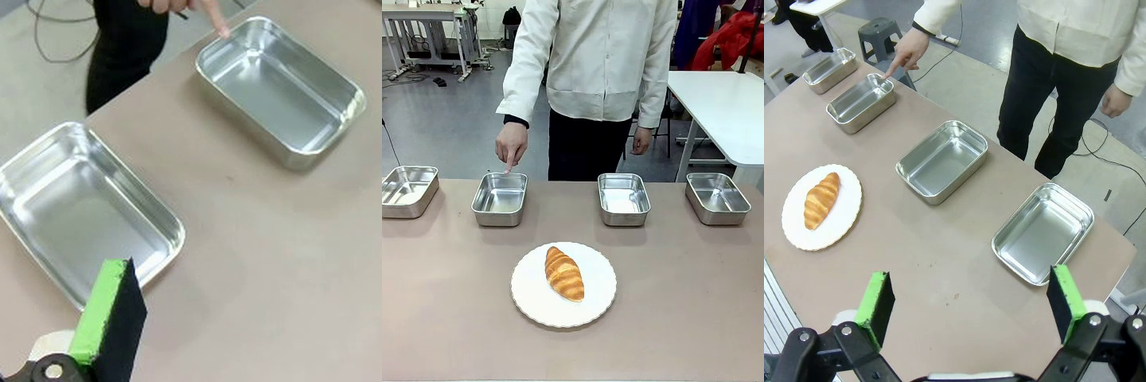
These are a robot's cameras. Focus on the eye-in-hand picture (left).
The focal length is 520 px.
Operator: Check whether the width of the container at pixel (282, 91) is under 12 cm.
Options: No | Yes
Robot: No
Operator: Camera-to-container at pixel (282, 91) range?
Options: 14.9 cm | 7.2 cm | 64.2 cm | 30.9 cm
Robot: 64.2 cm
